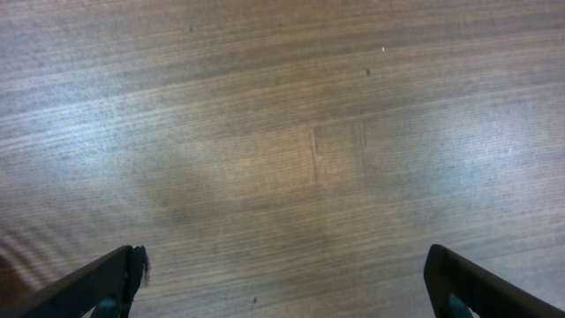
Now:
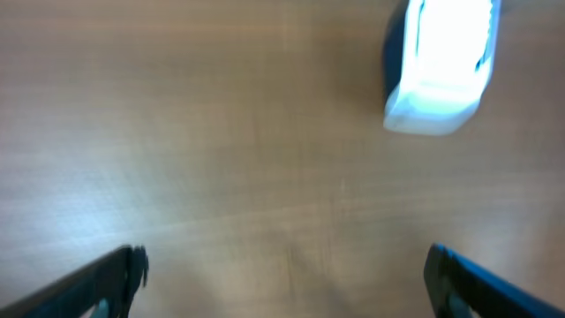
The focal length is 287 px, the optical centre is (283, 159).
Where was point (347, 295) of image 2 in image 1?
[385, 188]
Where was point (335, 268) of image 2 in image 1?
[371, 157]
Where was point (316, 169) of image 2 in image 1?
[345, 23]
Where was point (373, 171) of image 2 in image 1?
[426, 25]
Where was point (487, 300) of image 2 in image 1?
on the gripper
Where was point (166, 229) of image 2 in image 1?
[142, 116]
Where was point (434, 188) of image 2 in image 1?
[508, 47]
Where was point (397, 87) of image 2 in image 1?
out of view
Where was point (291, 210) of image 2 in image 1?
[312, 83]
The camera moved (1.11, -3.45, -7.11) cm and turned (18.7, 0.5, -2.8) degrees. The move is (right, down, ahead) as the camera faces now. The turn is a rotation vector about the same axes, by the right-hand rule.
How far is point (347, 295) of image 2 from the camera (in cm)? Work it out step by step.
In image 1: (385, 188)
Lens distortion: small
Without the rotation = (385, 188) rotated by (-18.7, -0.5, 2.8) degrees = (388, 295)
Shift in x = 388 - 347 = 41 px
Pixels from centre = 388 - 283 = 105 px
Depth = (focal length × move right - pixels from centre × move ahead) / shift = (287 × 1.11 - 105 × (-7.11)) / 41 = (318.57 - (-746.55)) / 41 = 1065.12 / 41 = 26.0 cm
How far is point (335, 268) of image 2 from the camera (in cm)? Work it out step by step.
In image 1: (371, 157)
Lens distortion: small
Without the rotation = (371, 157) rotated by (-18.7, -0.5, 2.8) degrees = (371, 258)
Shift in x = 371 - 335 = 36 px
Pixels from centre = 371 - 283 = 88 px
Depth = (focal length × move right - pixels from centre × move ahead) / shift = (287 × 1.11 - 88 × (-7.11)) / 36 = (318.57 - (-625.68)) / 36 = 944.25 / 36 = 26.2 cm
